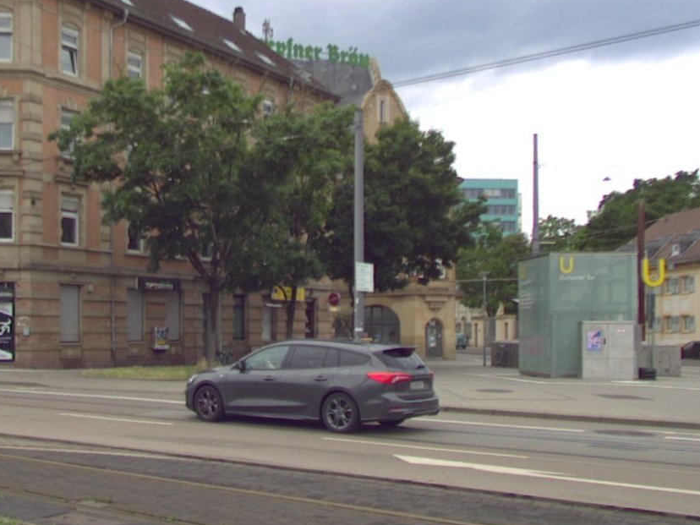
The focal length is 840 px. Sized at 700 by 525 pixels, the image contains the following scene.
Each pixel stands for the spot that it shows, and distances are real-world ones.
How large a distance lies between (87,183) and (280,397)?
1894cm

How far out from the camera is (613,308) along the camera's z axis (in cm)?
2979

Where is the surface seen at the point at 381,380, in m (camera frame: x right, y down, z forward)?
(0.45, 1.72, 12.89)

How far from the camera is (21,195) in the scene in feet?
105

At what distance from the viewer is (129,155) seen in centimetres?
3166

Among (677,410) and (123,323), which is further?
(123,323)

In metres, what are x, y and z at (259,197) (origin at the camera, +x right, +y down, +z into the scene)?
(-3.11, -2.17, 29.02)

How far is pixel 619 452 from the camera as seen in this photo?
11688mm

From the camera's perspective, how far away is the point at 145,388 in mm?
24204

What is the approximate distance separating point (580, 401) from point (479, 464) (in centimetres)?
1040

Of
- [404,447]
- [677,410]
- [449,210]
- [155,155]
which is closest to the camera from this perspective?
[404,447]

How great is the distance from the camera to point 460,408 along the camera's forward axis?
1278 cm

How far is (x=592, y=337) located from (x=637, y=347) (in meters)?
1.45

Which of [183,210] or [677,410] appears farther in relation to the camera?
[183,210]

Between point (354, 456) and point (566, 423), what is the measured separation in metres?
7.07

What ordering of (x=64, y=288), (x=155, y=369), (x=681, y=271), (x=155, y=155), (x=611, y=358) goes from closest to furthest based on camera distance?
(x=155, y=155) < (x=611, y=358) < (x=155, y=369) < (x=64, y=288) < (x=681, y=271)

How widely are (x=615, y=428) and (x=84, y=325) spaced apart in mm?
24317

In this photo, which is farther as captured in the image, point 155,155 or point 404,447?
point 155,155

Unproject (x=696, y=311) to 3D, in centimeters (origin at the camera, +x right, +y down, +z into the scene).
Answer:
(2736, 401, 7444)

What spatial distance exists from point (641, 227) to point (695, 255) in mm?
4562

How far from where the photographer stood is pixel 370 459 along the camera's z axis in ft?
34.1

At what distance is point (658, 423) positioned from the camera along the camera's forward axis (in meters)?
16.1

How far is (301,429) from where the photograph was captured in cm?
1388
